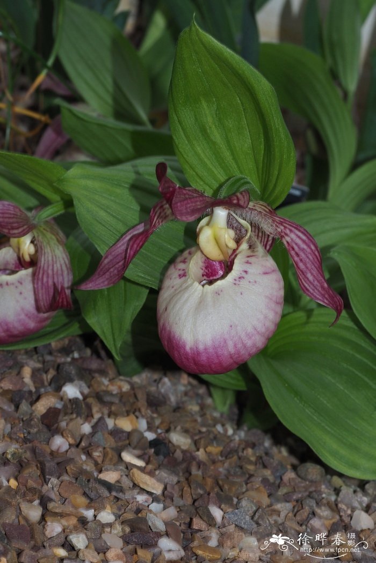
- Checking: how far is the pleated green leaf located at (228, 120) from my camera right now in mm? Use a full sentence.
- The estimated depth of the pleated green leaf located at (228, 120) from the camera is 374 millimetres.
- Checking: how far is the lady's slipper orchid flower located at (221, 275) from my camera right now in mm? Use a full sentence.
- The estimated depth of the lady's slipper orchid flower located at (221, 275) from the camera is 377 millimetres.
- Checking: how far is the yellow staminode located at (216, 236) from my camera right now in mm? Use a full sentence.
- The estimated depth of the yellow staminode located at (216, 236) from the camera is 374 millimetres.
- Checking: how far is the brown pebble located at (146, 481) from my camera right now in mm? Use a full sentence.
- The estimated depth of the brown pebble located at (146, 481) from the camera is 401 millimetres.
